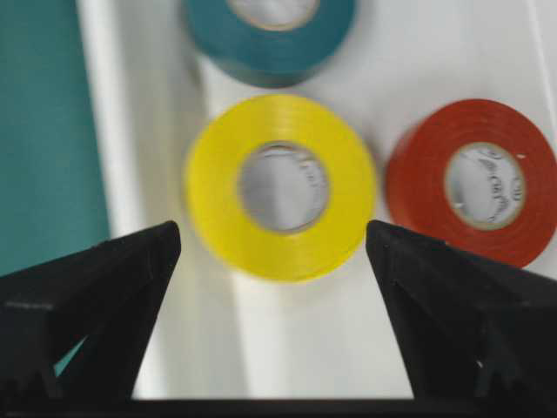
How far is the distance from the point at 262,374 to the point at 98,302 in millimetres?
135

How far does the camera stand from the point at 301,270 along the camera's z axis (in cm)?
21.5

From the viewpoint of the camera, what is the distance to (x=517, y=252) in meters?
0.23

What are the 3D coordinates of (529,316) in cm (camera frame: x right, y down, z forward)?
(3.7, 1.5, 8.3)

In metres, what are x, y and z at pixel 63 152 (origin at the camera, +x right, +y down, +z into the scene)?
(-0.084, -0.026, 0.224)

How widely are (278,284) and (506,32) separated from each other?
158 mm

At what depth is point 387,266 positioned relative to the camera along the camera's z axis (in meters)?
0.14

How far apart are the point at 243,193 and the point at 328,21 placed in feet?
0.26

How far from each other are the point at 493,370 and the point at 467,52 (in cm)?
20.9

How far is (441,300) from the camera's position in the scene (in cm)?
10.1

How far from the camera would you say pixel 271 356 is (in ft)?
0.75

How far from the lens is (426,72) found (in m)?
0.25

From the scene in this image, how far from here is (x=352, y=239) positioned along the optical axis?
0.719 ft

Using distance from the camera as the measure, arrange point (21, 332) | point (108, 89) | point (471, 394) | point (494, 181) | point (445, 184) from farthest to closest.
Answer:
point (494, 181) > point (445, 184) > point (108, 89) > point (471, 394) > point (21, 332)

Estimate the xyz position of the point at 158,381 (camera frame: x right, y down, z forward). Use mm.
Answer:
(-37, 53, 182)

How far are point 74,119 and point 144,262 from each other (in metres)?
0.12

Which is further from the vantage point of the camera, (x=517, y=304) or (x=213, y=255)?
(x=213, y=255)

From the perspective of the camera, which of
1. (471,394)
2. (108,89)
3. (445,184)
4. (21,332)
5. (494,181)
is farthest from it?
(494,181)

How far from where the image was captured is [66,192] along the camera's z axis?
0.22 meters

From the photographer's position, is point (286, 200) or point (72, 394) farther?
point (286, 200)

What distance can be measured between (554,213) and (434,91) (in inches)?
2.87

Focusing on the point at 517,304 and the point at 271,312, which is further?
the point at 271,312

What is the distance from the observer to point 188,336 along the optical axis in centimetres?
22.0
